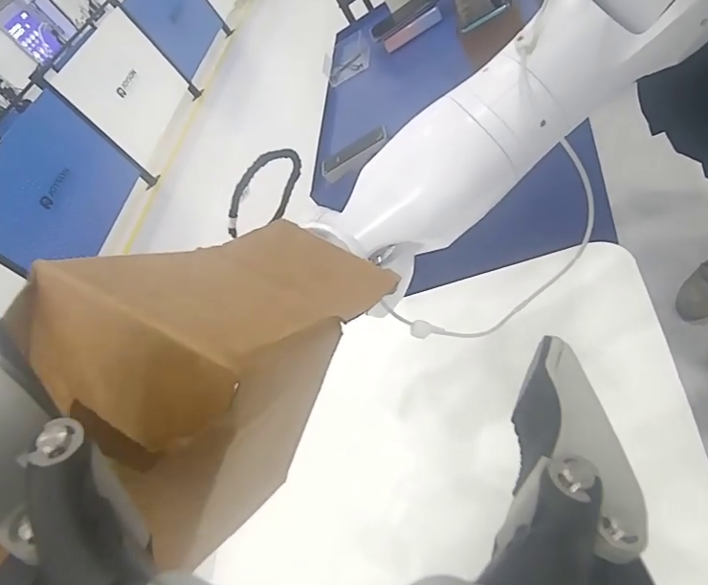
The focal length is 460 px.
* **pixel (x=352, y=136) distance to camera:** 32.5 inches.
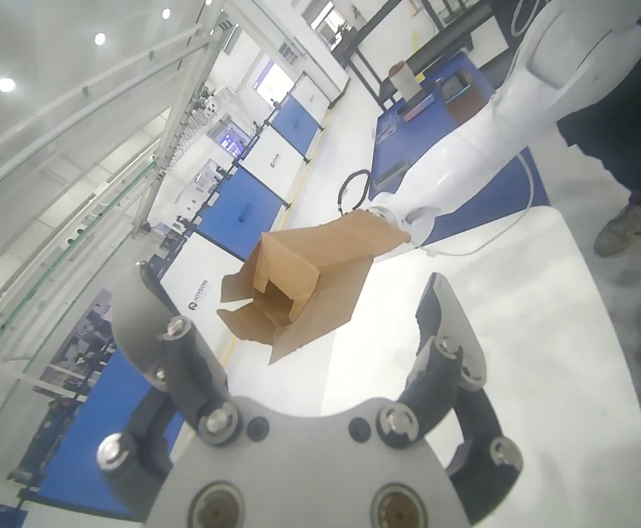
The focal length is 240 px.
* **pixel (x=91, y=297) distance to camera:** 179.2 inches.
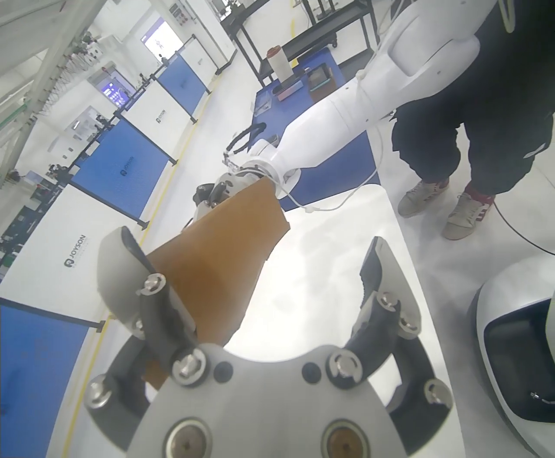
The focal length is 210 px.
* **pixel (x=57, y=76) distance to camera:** 156.8 inches.
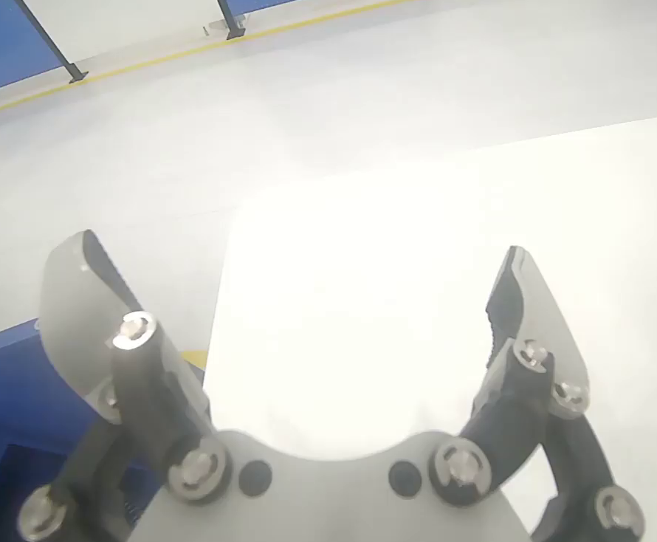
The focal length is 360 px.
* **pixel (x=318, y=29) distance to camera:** 92.6 inches.
